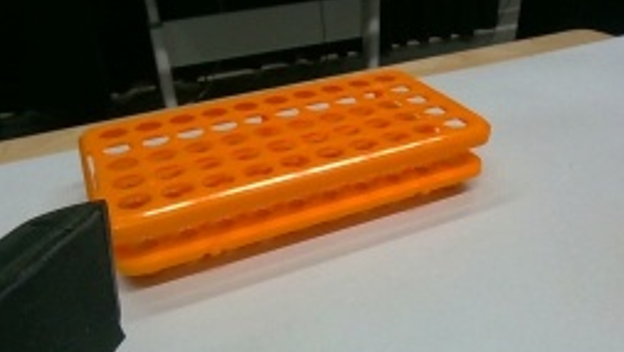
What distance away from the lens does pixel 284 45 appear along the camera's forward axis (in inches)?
76.57

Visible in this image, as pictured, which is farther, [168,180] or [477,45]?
[477,45]

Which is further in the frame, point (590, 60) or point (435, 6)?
point (435, 6)

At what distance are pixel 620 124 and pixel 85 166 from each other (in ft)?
1.361

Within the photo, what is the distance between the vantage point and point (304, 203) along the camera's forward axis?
1.035 feet

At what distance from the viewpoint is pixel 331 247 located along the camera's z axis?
12.49 inches

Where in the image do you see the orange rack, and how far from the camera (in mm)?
[282,161], 317 mm

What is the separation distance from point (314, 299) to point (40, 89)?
1810 mm

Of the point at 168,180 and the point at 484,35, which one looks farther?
the point at 484,35

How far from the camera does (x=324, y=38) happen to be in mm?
1991

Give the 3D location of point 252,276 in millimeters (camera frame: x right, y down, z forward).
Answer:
(-33, 57, 297)

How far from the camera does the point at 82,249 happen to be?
78 millimetres

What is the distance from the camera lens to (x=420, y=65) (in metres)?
0.645

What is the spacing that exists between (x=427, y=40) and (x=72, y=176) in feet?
8.005

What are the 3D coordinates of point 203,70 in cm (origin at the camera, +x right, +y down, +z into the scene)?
(-45.3, -44.1, 228.2)

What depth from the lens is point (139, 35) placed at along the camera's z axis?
2.140 metres

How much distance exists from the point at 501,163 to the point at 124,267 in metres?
0.272

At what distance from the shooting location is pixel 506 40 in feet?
8.833
